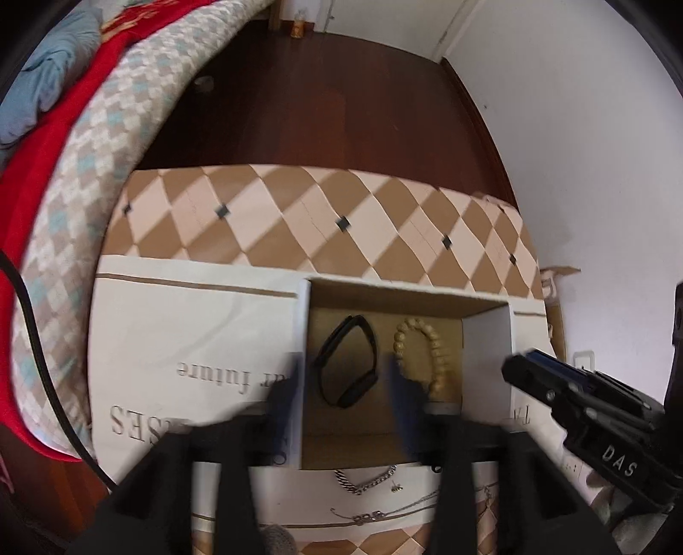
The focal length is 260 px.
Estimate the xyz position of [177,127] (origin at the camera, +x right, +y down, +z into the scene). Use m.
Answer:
(-0.645, -0.630, 0.717)

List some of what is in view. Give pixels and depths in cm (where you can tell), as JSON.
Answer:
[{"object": "thin chain", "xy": [384, 515]}, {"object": "desk", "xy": [298, 222], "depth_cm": 24.5}, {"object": "chunky chain", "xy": [363, 480]}, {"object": "box", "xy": [485, 340], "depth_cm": 22.1}]

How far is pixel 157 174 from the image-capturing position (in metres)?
0.22

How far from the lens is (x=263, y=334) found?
0.21 m

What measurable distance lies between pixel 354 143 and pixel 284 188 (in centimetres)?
76.5

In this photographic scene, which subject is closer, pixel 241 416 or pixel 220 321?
pixel 241 416

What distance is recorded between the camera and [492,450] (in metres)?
0.06

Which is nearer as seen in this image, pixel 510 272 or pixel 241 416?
pixel 241 416

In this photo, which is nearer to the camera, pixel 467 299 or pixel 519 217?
pixel 467 299

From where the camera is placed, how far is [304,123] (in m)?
0.84

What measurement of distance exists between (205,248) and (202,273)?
0.02 metres

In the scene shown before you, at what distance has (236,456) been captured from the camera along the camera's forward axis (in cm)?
5.7

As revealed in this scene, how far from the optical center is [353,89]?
3.178 feet

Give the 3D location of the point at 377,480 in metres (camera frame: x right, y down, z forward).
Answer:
(0.032, 0.182, 0.200)

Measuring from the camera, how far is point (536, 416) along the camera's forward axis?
0.859 ft

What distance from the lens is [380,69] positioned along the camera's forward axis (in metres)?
1.09

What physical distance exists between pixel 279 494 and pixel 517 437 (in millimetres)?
213

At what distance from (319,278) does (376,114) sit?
1098 millimetres
